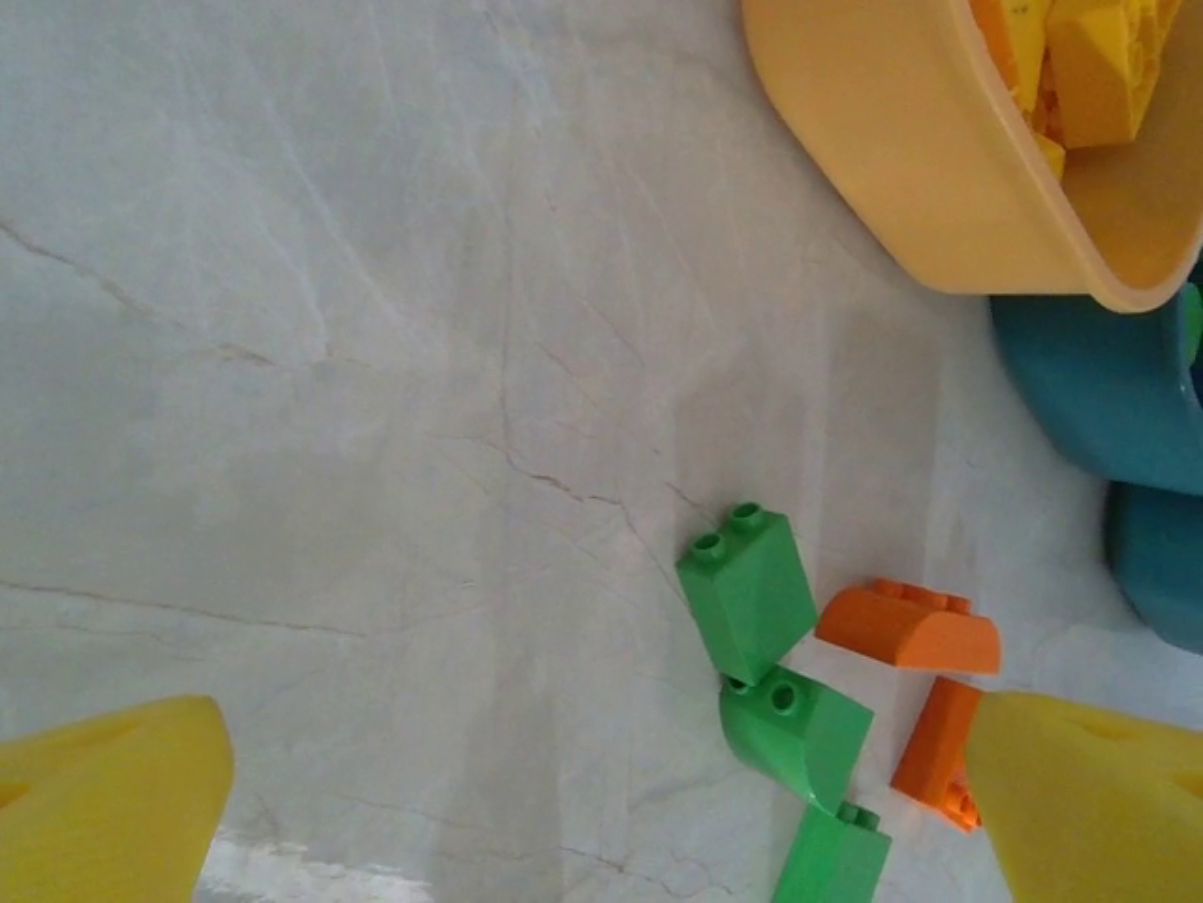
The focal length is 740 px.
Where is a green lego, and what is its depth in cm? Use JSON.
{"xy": [745, 584], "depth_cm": 19.9}
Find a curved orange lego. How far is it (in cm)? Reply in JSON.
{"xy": [905, 625], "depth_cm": 22.2}
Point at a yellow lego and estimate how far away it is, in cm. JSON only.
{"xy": [1104, 42], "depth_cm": 21.4}
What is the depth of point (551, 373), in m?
0.176
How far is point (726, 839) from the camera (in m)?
0.228
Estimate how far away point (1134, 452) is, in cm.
28.5
